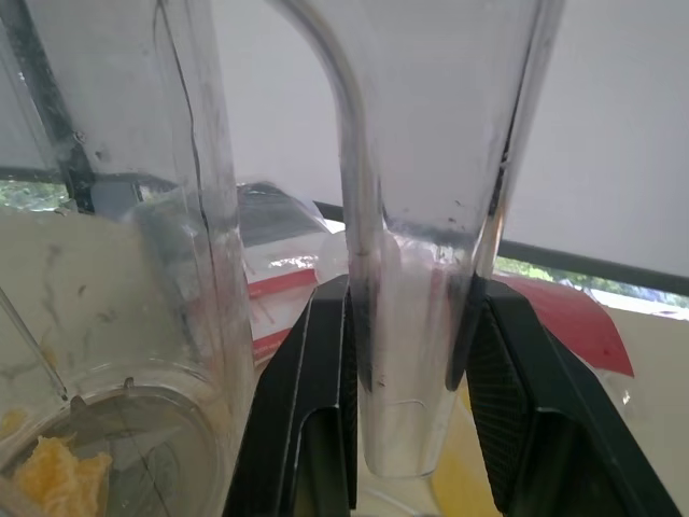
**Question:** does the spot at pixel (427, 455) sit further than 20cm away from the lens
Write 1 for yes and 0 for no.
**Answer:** 0

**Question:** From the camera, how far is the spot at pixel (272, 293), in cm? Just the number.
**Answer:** 33.5

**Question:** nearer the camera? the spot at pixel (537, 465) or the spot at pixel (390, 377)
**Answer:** spot at pixel (537, 465)

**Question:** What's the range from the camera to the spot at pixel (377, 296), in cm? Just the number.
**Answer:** 7.6

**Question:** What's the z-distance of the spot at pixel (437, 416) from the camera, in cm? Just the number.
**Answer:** 9.7

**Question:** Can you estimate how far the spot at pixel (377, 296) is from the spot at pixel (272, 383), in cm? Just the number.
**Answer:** 2.4

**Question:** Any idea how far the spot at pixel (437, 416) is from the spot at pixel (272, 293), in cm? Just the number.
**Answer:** 24.9

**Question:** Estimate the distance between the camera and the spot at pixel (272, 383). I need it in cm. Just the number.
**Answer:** 6.3

